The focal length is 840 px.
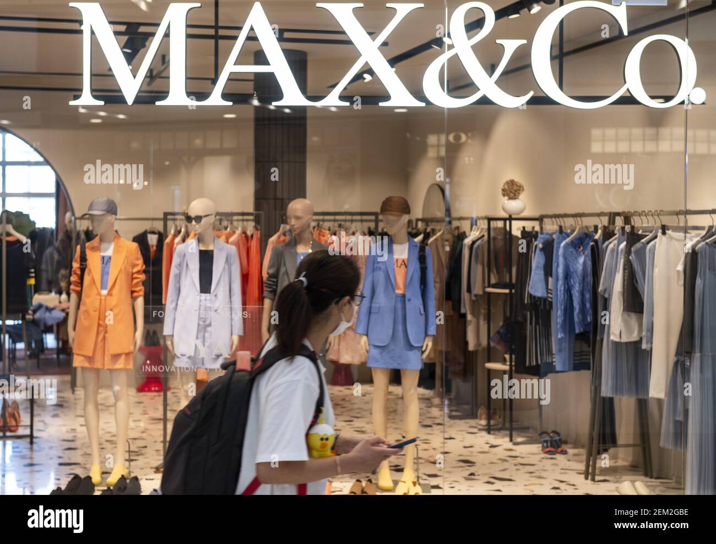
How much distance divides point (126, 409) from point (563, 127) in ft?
9.54

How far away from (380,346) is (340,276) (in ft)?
7.53

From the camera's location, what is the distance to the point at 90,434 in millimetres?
4582

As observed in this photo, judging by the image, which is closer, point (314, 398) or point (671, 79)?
point (314, 398)

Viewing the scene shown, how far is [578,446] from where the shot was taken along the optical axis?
4785mm

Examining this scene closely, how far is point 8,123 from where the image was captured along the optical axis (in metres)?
4.61

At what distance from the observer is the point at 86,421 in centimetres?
459

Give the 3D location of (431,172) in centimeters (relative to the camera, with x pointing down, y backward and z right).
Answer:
(-55, -466, 41)

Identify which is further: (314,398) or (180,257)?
(180,257)

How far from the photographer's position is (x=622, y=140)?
4836mm

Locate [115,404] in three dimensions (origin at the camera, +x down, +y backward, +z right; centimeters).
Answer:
(73, -461, -133)

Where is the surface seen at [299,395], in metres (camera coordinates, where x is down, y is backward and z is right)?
(0.32, -2.15, -0.15)

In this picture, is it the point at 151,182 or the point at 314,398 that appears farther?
the point at 151,182

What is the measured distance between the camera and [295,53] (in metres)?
4.58

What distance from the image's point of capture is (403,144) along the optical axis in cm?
465

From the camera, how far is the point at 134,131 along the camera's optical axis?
4605mm

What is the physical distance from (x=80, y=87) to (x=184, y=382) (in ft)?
5.58

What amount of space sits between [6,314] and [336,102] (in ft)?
7.07

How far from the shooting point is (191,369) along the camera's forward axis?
4605 mm

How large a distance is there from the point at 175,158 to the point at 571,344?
2506 millimetres

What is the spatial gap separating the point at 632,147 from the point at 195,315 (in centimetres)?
265
